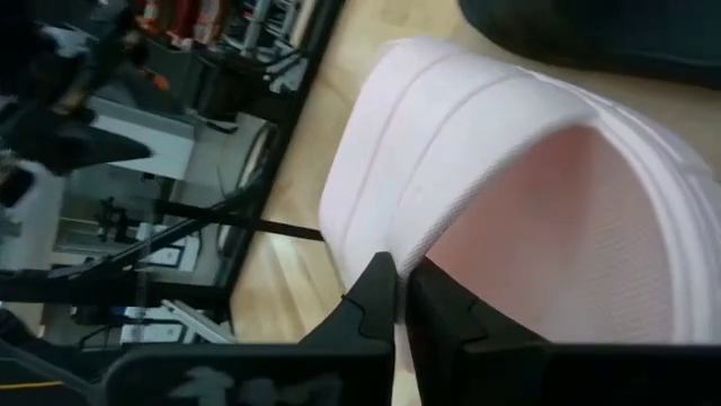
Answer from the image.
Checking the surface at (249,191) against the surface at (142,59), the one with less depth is the surface at (142,59).
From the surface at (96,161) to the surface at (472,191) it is 29 centimeters.
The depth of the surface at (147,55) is 34 centimeters.
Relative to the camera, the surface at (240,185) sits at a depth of 60 centimeters.
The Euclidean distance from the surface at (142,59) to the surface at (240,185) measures 28 centimeters.
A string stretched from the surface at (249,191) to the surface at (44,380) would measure 53 centimeters.
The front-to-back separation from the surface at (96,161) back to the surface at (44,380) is 38 centimeters.
